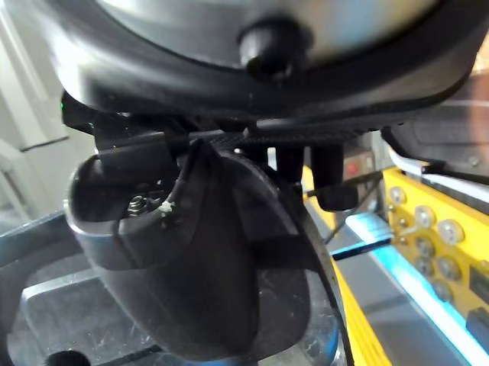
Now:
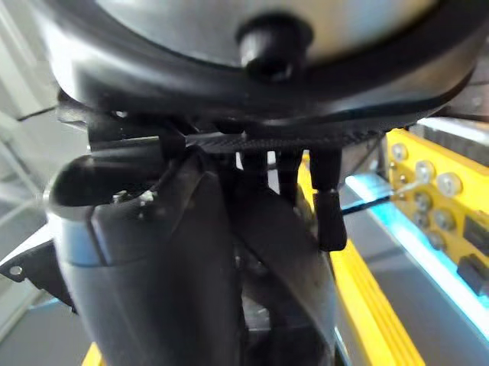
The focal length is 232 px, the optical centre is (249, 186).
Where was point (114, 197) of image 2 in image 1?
on the gripper
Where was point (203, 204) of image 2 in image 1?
moved
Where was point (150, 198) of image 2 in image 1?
moved
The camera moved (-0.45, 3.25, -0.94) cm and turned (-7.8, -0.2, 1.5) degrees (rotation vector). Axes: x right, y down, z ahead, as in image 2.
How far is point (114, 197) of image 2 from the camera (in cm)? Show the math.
Match in image 1: it moves with the camera, so can't triangulate
Estimated depth ≈ 6.3 cm
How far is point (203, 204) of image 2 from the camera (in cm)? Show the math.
Match in image 1: it moved, so can't triangulate
Estimated depth ≈ 7.1 cm
